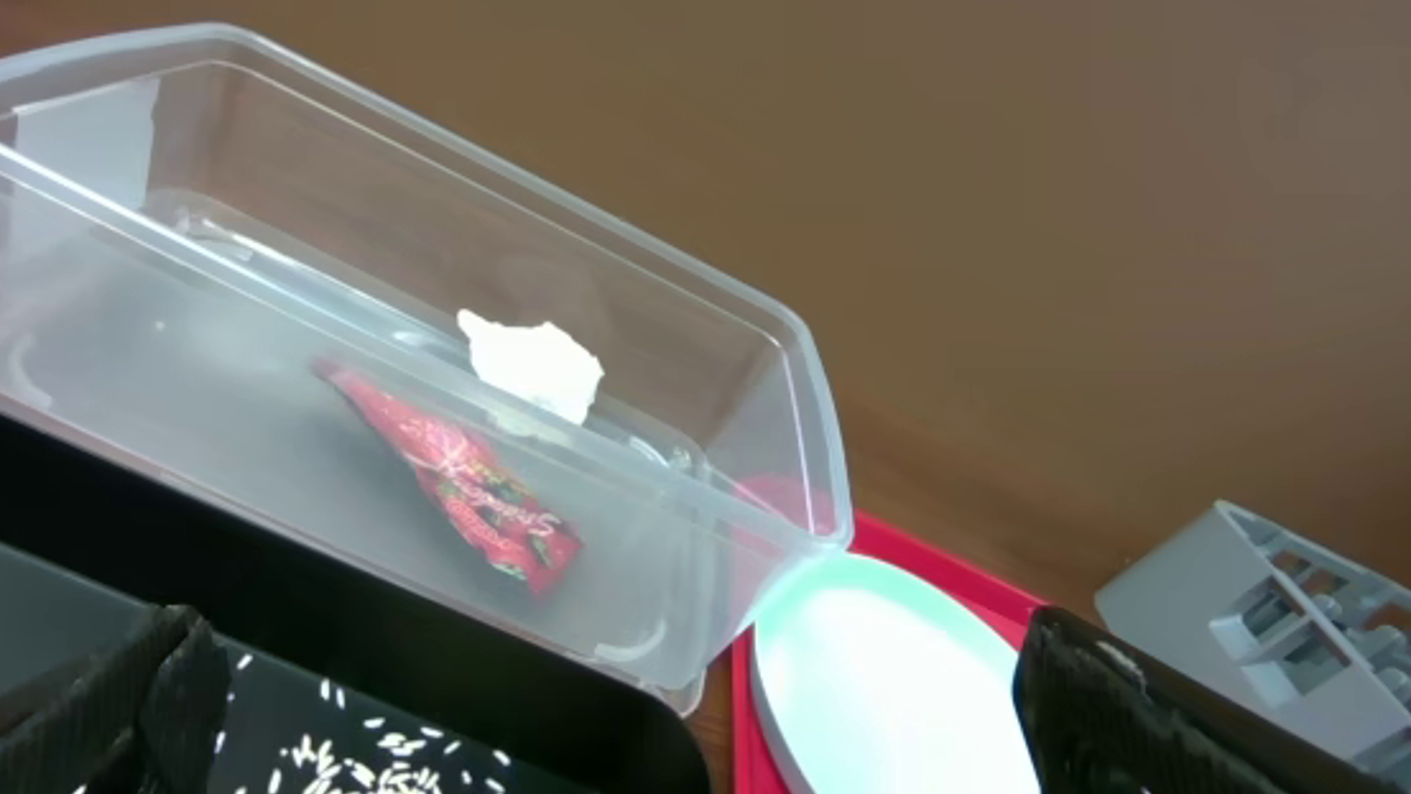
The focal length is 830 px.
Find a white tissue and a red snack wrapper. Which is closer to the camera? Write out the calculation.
White tissue: pixel (531, 363), depth: about 37.7 cm
Red snack wrapper: pixel (521, 534), depth: about 28.2 cm
Compare the depths: 28.2 < 37.7
Closer to the camera: red snack wrapper
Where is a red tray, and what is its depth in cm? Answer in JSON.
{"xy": [1004, 606], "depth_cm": 47.7}
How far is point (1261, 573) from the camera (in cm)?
46.1
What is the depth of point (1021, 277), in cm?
60.9
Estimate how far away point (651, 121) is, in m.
0.574
